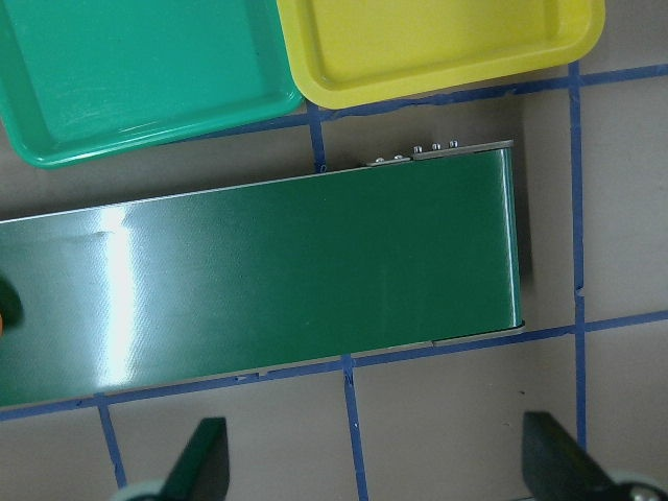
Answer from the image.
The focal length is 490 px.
<question>Has point [646, 110] got more than 300 millimetres of space between it and the camera?</question>
<answer>yes</answer>
<question>What's the distance to point [157, 153] from the camera position? Reply in plain English.</question>
<answer>Depth: 427 millimetres.</answer>
<question>How far is it from point [646, 110] over to point [426, 288]? Reply in plain English.</question>
<answer>~268 millimetres</answer>
<question>Say whether point [540, 171] is located less than 300 millimetres from the camera that shot this.</question>
<answer>no</answer>
